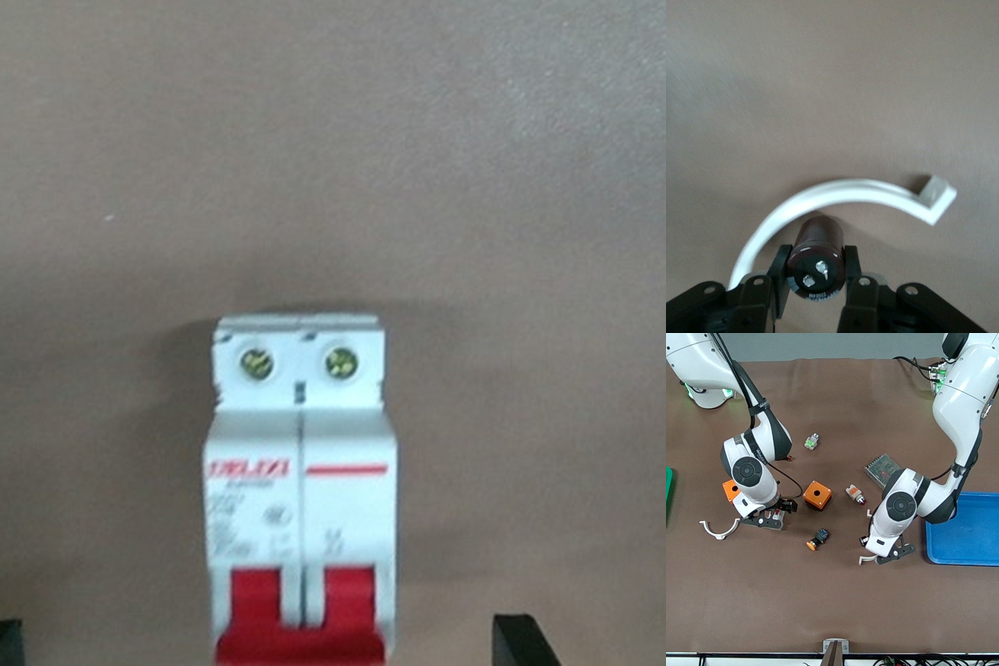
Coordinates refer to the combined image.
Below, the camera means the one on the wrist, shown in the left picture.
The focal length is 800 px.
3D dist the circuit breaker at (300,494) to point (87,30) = 124 millimetres
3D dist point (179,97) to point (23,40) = 40 millimetres
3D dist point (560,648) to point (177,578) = 109 millimetres
